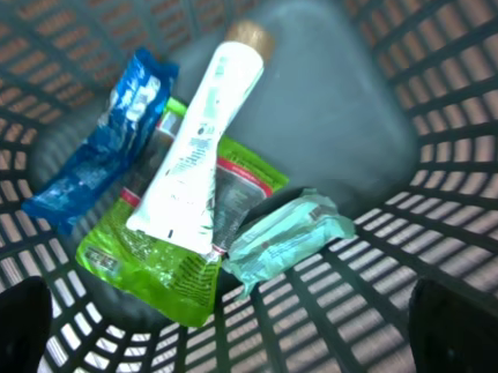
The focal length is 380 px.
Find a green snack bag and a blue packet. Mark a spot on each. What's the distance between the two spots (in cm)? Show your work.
Green snack bag: at (150, 268), depth ≈ 34.5 cm
Blue packet: at (104, 155), depth ≈ 36.0 cm
Offset in the image plane ≈ 11.5 cm
Depth offset = 36.0 - 34.5 = 1.5 cm
Total distance = √(offset in the image plane² + depth offset²) = √(11.5² + 1.5²) = 11.6 cm
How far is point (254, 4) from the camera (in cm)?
36.6
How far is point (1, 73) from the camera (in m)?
0.26
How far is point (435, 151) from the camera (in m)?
0.34
